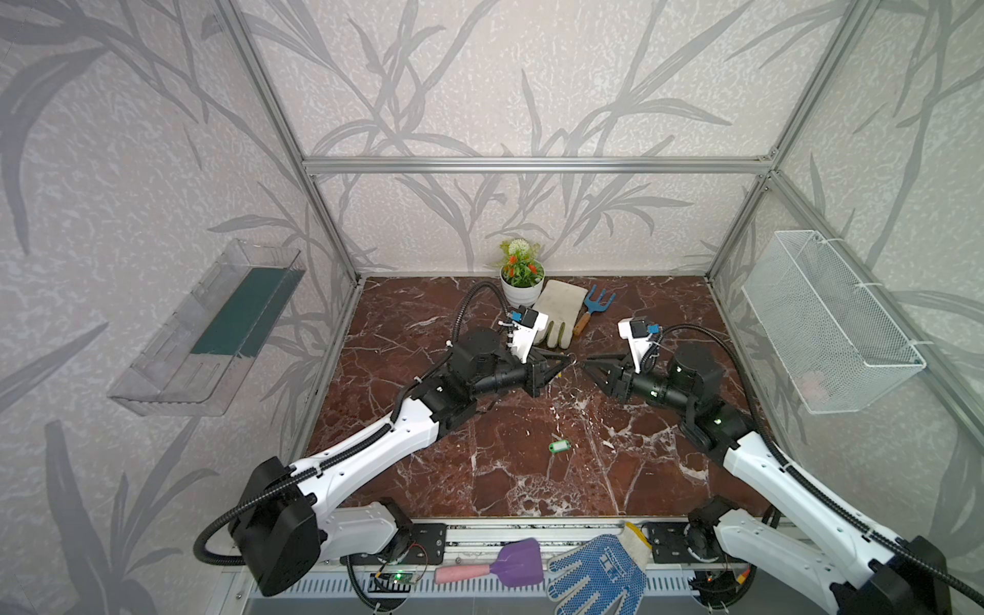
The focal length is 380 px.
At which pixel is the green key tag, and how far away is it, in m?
(556, 446), 0.880 m
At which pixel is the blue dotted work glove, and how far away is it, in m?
(616, 564), 0.724 m
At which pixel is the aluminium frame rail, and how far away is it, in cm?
(311, 163), 95.9 cm
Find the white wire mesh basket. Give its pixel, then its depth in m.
(828, 357), 0.795 m
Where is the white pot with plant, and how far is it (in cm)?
(523, 272), 102.8 cm
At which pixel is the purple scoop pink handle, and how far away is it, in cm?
(519, 562), 72.6 cm
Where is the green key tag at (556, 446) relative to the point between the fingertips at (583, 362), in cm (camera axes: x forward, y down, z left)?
15.9, 22.0, 3.5
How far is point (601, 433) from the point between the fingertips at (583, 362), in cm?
28.0
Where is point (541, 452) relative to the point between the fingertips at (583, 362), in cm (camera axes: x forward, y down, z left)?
15.4, 23.3, 7.2
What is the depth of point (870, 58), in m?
0.732
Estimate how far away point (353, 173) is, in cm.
100.8
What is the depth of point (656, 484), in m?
0.826
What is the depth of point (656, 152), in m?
0.977
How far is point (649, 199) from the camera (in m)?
1.078
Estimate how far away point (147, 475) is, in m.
0.586
